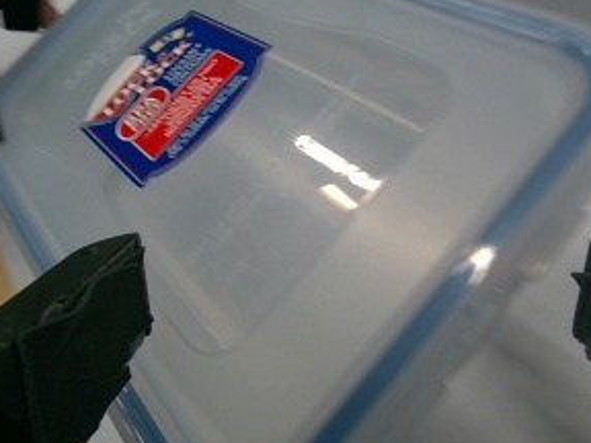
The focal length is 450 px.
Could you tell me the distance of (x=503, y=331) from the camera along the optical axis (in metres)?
0.13

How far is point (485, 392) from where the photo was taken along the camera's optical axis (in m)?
0.13

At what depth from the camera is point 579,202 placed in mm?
136

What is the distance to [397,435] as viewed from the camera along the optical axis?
0.13 meters

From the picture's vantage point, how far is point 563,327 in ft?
0.41

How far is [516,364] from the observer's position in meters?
0.13

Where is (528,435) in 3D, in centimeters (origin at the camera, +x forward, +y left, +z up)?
(11.8, -6.4, -5.9)

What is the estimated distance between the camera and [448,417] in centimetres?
12.8

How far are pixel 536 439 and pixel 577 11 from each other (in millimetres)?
156

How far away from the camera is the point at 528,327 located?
0.423 ft

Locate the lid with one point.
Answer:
(298,185)

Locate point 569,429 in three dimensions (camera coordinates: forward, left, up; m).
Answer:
(0.114, -0.074, -0.056)
